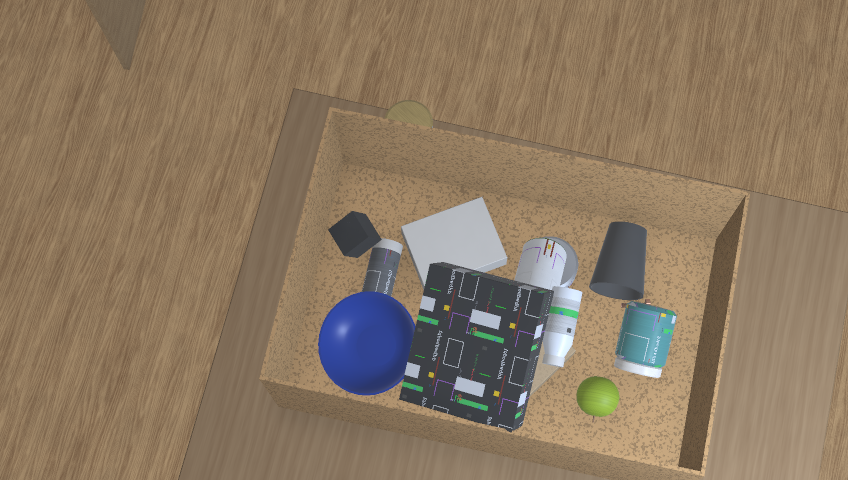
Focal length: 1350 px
(1) Could you check which is nearer to the camera, the box at (455,239) or the surface at (135,184)?
Solution: the box at (455,239)
(2) dist the surface at (135,184) to the box at (455,239) in feet? Roughly is fine.
Solution: approx. 4 feet
(3) What's the distance from my viewpoint to the cube at (354,234) in feet? Roughly is fine.
Solution: approx. 7 feet
(4) Tell me if the surface at (361,411) is nearer to the camera than 3.4 feet.
Solution: no
(5) What's the distance to the bowl at (366,343) from the camera position in feet? Roughly is fine.
Solution: approx. 7 feet
